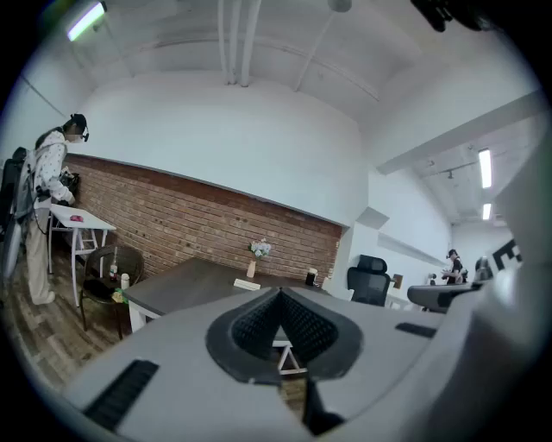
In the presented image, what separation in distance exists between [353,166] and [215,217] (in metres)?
1.652

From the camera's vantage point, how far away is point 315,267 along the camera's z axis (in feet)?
4.304

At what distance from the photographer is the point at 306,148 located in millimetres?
1258

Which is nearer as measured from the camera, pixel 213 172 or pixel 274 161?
pixel 213 172

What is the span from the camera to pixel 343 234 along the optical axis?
1380mm

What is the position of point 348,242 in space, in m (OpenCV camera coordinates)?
(0.754, 0.227, 1.264)

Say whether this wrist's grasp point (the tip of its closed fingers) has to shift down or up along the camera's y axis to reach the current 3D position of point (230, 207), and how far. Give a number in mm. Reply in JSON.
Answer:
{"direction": "up", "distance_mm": 176}

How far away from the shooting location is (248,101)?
1.165m

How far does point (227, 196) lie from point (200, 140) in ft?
2.020

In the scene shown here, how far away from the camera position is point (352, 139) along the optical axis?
1454 mm

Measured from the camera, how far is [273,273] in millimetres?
1208

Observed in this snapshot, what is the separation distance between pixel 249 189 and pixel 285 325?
1.087m

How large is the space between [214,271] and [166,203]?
0.825m

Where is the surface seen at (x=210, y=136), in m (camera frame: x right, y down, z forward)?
(-0.639, -0.806, 1.042)

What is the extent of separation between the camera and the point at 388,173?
46.65 inches

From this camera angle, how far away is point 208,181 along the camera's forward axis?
101.9cm

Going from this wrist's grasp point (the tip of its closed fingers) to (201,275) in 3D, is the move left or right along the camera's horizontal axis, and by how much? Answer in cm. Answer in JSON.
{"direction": "left", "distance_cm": 49.5}

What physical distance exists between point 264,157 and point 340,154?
0.918 meters

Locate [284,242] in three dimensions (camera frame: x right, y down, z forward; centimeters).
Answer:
(6.6, 21.1, 126.2)

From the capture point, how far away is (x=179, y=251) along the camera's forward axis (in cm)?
102.6

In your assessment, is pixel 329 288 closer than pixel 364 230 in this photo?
Yes

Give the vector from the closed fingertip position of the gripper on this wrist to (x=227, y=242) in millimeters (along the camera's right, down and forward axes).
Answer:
(-468, 144, 1030)

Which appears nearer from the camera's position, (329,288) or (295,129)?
(329,288)

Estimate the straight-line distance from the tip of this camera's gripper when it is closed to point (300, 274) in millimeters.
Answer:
1279

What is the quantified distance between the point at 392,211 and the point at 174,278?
2011 mm
